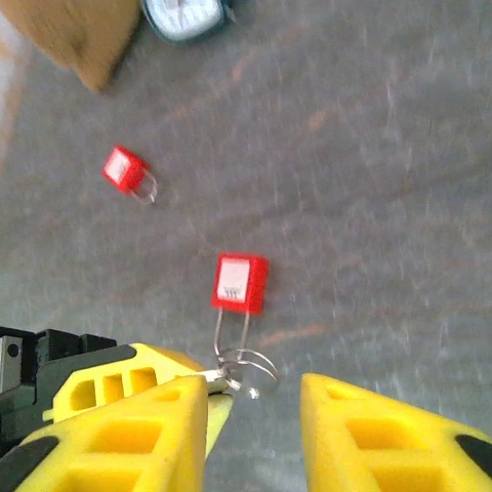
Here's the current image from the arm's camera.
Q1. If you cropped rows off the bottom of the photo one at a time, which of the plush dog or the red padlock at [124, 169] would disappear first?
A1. the red padlock

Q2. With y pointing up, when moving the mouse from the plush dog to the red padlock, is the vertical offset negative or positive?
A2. negative

